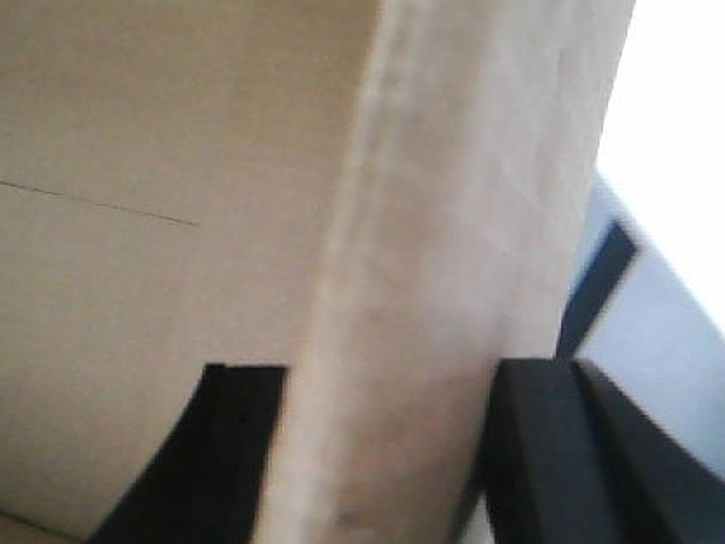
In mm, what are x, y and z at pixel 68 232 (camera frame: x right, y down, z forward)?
(-123, -17, 364)

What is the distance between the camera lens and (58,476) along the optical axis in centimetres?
35.9

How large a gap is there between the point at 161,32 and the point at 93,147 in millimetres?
57

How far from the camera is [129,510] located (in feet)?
0.283

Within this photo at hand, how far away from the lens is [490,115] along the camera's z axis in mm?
89

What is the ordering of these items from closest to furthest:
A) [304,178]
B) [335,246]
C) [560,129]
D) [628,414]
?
[335,246] < [628,414] < [560,129] < [304,178]

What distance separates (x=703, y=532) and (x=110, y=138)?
32.6cm

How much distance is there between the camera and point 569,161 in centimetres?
15.8

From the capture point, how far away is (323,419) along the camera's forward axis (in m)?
0.072

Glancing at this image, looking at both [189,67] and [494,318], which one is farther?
[189,67]

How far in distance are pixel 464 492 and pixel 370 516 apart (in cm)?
2.9

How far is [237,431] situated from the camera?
97mm

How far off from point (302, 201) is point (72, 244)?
0.106 metres

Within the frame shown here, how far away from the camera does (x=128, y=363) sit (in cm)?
35.3

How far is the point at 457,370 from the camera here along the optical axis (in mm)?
92

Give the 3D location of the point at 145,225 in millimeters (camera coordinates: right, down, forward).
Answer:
(-89, -19, 353)

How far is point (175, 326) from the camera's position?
0.345 m

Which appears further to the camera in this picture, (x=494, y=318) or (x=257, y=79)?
(x=257, y=79)

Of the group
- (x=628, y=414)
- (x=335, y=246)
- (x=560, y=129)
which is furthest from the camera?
(x=560, y=129)

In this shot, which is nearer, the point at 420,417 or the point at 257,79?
the point at 420,417

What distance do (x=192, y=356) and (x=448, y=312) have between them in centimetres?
26.5

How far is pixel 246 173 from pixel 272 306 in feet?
0.178

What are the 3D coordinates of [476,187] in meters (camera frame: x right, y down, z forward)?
(0.012, -0.009, 0.091)
